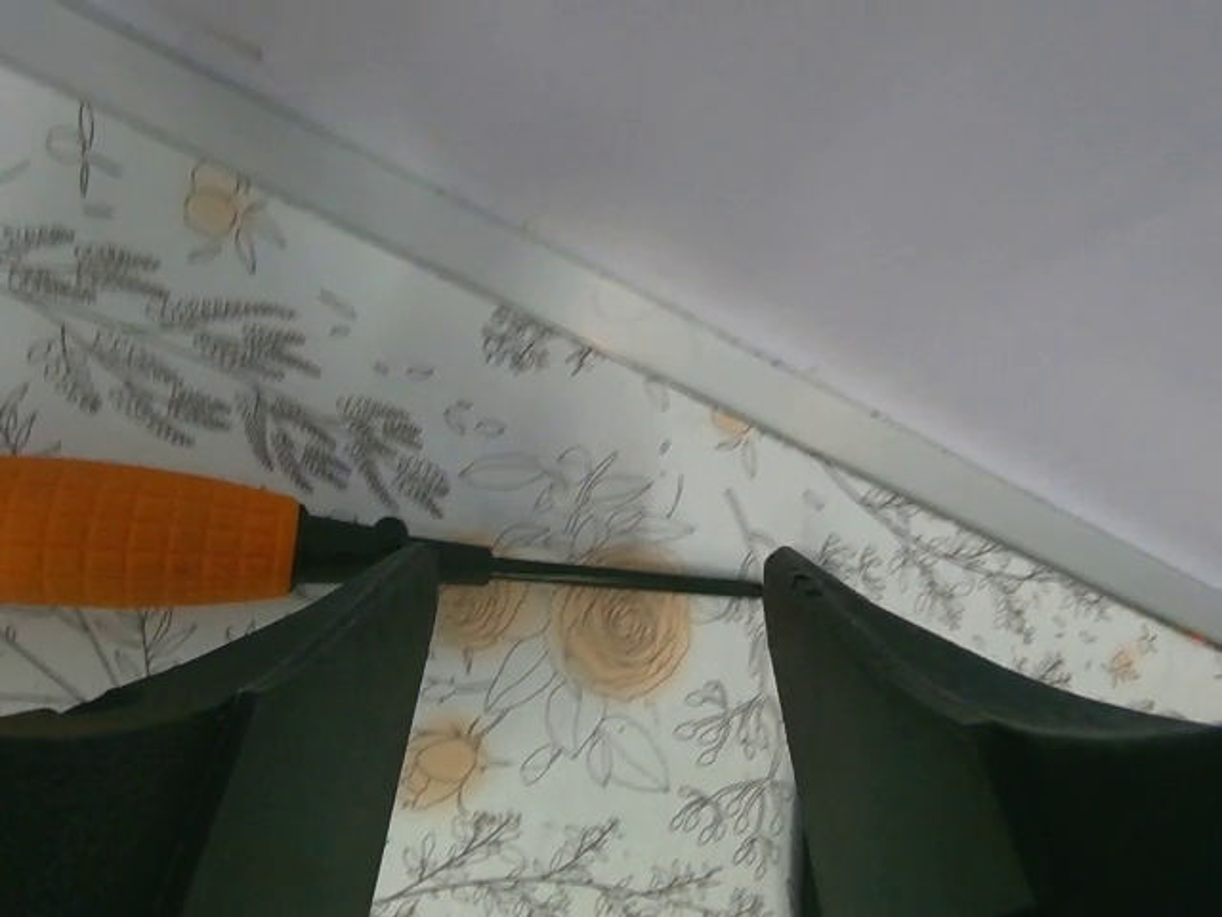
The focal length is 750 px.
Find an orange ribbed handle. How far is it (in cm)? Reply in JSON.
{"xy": [96, 533], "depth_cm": 13.0}
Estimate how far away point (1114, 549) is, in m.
0.28
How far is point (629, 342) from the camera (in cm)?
20.8
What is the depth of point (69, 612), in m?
0.15
